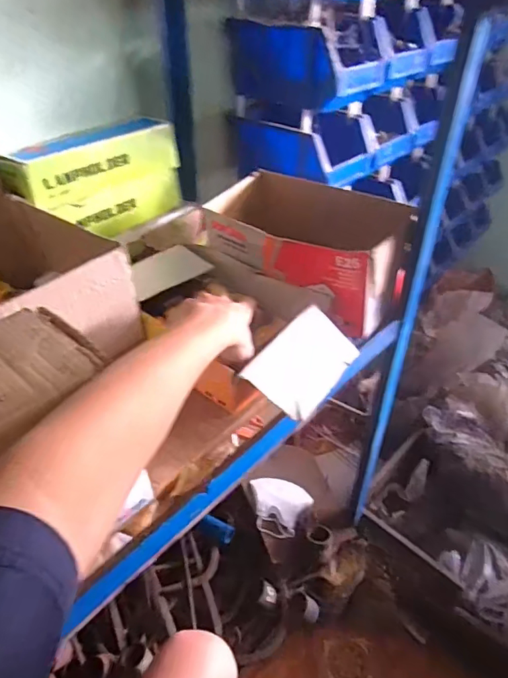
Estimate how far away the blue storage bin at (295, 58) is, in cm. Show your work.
Endpoints: (230, 58), (384, 77)
Actual size ≈ 27.0 cm
Apparent size = sqrt((384 - 230)^2 + (77 - 58)^2) = 155 px
Focal length ≈ 490 px
Distance from the camera = focal length * actual size / apparent size = 490 * 27.0 / 155 = 85.4 cm
